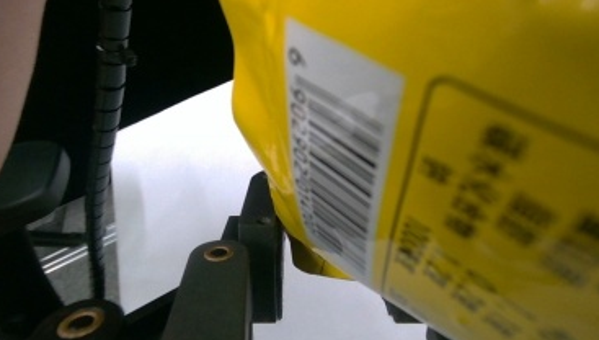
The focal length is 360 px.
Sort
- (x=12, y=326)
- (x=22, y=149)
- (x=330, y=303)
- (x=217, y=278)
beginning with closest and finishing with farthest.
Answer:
(x=217, y=278) → (x=330, y=303) → (x=22, y=149) → (x=12, y=326)

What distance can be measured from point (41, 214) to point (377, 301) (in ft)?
0.765

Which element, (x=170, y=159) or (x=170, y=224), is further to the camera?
(x=170, y=159)

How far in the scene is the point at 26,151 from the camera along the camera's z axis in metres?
0.270

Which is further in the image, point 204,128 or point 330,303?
point 204,128

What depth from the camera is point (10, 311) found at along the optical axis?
11.73 inches

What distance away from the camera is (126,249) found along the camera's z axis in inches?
11.15

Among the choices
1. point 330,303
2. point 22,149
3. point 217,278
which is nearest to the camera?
point 217,278

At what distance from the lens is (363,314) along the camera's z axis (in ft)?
0.666

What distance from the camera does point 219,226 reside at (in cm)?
27.6

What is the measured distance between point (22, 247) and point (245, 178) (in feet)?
0.621

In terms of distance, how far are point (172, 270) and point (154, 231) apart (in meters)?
0.047

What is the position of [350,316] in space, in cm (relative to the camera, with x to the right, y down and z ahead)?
(2.9, 8.5, 20.4)

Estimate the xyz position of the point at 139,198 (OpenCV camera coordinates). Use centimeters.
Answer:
(-14.6, 2.6, 32.1)

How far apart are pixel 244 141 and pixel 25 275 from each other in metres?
0.218

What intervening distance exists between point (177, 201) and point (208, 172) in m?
0.038

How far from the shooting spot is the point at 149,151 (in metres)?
0.367

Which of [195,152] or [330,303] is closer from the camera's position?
[330,303]

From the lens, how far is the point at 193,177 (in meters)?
0.322

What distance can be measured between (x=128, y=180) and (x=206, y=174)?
0.278 ft

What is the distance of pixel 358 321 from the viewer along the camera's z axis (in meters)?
0.201

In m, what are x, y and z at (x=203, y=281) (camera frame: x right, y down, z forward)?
(-0.018, 0.021, 0.067)

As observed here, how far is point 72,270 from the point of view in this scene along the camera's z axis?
3.691ft
